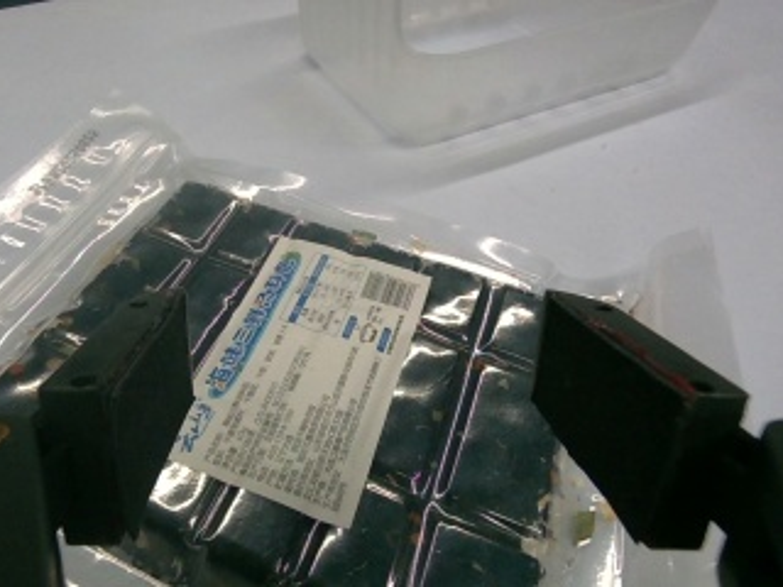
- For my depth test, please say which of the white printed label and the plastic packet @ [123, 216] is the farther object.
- The plastic packet.
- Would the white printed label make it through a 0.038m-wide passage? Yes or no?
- No.
